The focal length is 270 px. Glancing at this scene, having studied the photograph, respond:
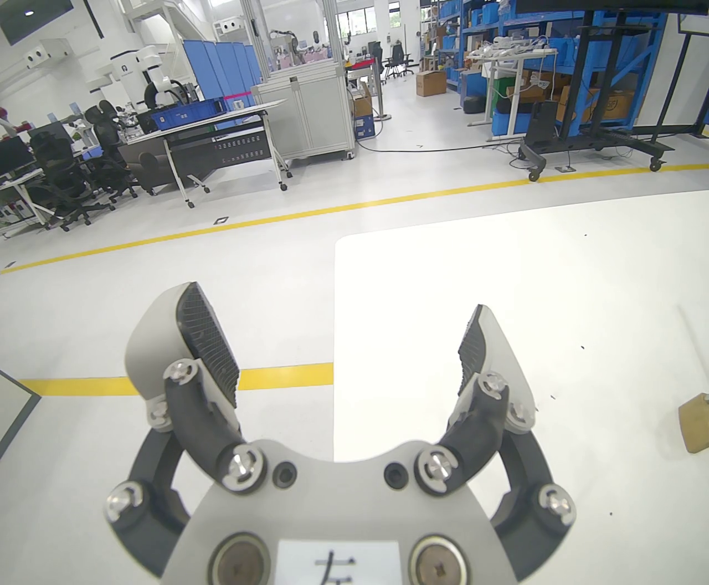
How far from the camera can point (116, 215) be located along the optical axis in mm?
2968

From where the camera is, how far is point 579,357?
0.913 feet

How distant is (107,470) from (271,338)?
820 mm

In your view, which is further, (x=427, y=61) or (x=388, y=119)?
(x=427, y=61)

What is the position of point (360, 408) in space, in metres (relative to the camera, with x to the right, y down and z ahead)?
(0.017, 0.124, 0.283)

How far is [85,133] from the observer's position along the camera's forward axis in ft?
10.08

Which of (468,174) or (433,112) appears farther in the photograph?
(433,112)

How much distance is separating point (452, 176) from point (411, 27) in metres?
5.67

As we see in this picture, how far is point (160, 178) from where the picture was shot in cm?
301.6

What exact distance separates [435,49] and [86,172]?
6.45 m

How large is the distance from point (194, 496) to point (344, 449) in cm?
88.0

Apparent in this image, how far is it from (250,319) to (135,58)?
3262mm

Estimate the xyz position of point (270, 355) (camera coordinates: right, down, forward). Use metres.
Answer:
(-0.343, 0.289, 1.226)

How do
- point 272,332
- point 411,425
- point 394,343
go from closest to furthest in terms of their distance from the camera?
point 411,425, point 394,343, point 272,332

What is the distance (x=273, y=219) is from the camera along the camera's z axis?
2174mm

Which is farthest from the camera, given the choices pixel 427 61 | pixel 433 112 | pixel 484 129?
pixel 427 61

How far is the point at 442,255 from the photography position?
42.8cm

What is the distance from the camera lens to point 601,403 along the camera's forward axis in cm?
24.3

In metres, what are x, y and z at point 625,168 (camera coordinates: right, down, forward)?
(2.055, -0.911, 1.765)

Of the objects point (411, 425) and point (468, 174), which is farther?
point (468, 174)

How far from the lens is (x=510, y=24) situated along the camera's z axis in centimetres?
274.0

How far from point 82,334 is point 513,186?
305.4 centimetres

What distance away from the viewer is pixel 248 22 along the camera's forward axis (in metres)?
2.04
